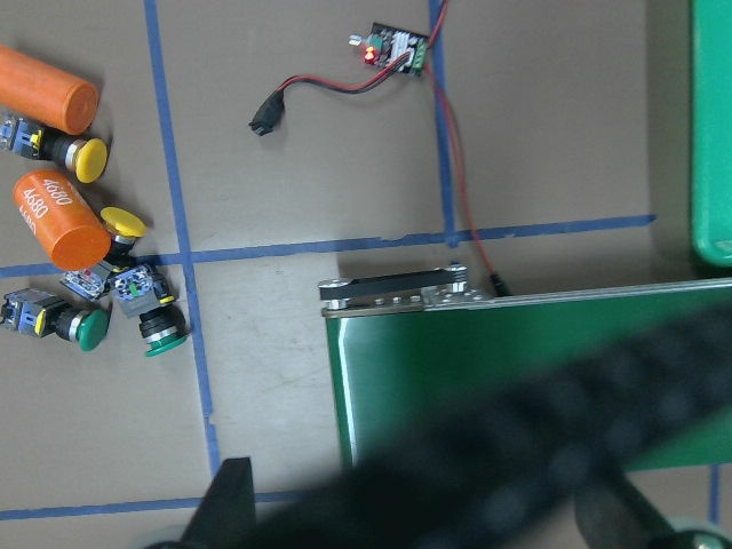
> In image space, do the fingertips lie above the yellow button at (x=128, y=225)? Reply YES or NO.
NO.
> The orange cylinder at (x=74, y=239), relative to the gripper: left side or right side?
Left.
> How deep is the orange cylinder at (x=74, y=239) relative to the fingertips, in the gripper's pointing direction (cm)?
25.9 cm.
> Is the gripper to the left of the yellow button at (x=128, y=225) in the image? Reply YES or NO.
NO.
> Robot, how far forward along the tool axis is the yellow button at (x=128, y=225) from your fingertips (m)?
0.298 m.
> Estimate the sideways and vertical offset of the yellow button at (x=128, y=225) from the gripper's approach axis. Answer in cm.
Left 21.9 cm; up 6.7 cm.
